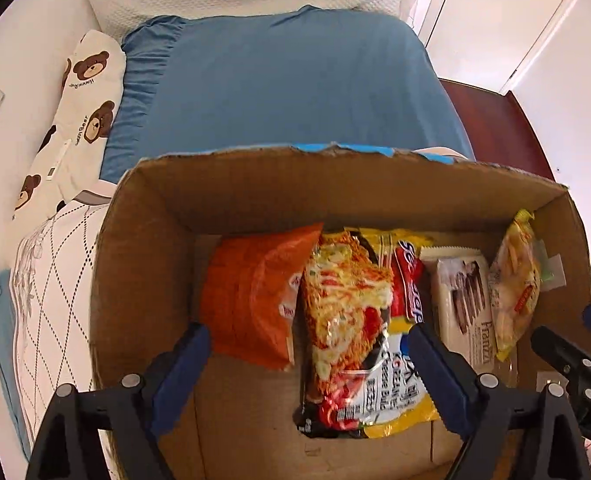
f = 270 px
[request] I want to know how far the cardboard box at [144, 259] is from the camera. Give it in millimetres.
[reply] 134 millimetres
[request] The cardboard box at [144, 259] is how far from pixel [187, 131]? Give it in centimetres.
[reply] 68.1 centimetres
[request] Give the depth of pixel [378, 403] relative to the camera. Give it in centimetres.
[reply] 15.4 centimetres
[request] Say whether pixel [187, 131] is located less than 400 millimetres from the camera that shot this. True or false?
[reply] false
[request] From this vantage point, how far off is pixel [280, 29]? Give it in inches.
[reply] 32.2 inches
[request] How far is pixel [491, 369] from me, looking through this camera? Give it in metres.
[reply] 0.168 metres
